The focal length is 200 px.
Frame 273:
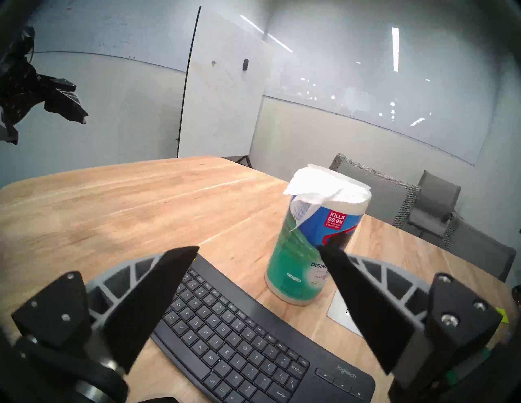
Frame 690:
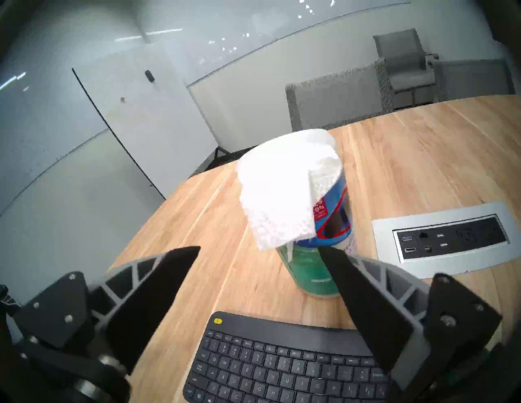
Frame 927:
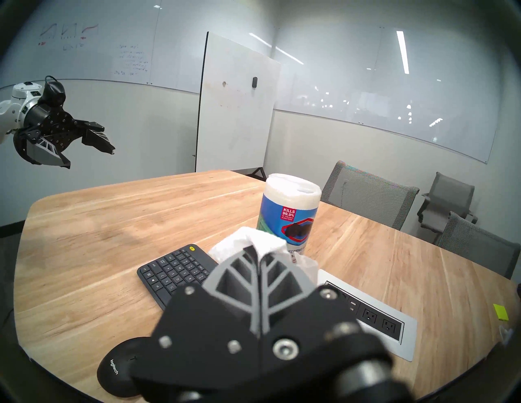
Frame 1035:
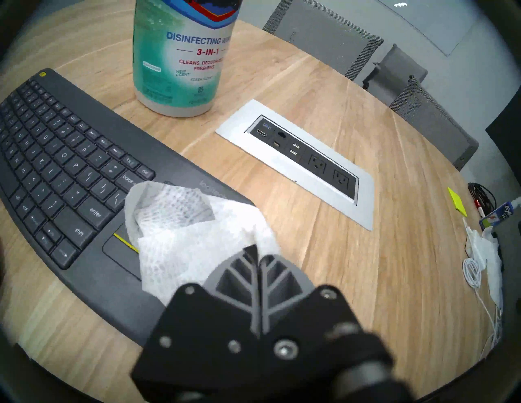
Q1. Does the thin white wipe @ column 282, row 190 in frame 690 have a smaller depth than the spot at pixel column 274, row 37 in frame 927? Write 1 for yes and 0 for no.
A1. 1

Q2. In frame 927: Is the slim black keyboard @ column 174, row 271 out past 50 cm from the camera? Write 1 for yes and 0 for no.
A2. 0

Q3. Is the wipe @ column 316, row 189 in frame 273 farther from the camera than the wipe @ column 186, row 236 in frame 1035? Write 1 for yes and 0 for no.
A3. 1

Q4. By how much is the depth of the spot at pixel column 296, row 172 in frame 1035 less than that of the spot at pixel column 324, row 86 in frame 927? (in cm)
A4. 212.4 cm

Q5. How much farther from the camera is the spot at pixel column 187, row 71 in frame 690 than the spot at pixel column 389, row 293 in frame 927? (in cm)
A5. 189.5 cm

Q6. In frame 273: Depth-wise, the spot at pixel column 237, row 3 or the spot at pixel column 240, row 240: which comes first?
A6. the spot at pixel column 240, row 240

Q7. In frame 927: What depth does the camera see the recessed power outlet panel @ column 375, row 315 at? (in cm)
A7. 35.9 cm

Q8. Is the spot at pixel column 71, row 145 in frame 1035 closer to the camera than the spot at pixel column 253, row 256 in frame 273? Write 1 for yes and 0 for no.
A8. 1

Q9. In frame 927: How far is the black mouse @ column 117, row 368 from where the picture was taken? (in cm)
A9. 17.6 cm

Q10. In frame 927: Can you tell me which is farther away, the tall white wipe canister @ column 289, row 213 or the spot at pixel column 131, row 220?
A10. the spot at pixel column 131, row 220

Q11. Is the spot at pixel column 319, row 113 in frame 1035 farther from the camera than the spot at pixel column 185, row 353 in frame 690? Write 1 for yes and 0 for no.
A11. 1

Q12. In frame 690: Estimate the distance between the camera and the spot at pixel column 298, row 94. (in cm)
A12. 88.7 cm

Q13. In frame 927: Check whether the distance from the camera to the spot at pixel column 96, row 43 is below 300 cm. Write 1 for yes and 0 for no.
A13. 1

